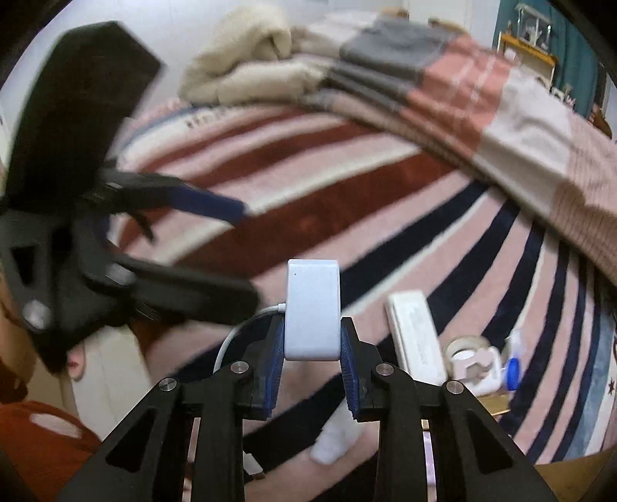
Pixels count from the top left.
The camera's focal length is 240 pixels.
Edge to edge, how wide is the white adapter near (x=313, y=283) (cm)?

2.5 centimeters

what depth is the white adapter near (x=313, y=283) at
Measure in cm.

11.4 centimeters

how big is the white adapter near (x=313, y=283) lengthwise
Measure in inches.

1.9 inches

